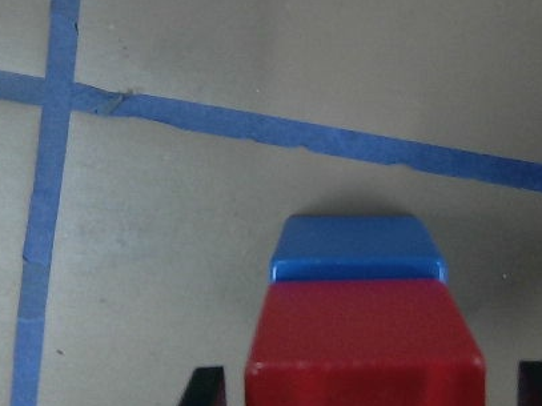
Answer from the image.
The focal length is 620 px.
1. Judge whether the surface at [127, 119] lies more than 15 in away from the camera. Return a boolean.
False
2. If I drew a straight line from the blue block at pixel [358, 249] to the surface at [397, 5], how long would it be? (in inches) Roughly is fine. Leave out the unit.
3
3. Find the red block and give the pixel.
[364, 378]
